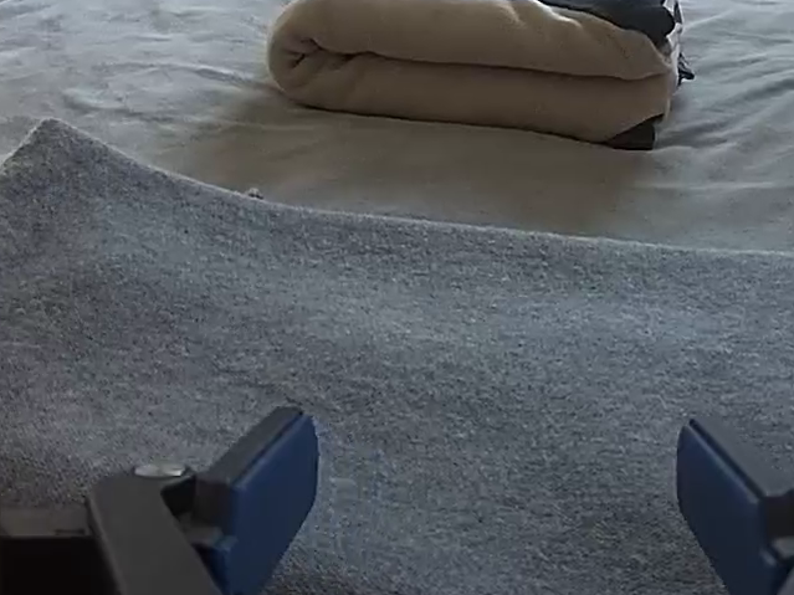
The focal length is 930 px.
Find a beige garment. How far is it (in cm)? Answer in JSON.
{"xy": [388, 41], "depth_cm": 42.0}
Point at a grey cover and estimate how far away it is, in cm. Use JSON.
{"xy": [498, 389], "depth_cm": 22.7}
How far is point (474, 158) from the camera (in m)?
0.40
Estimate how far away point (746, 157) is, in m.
0.41
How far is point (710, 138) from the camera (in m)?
0.43
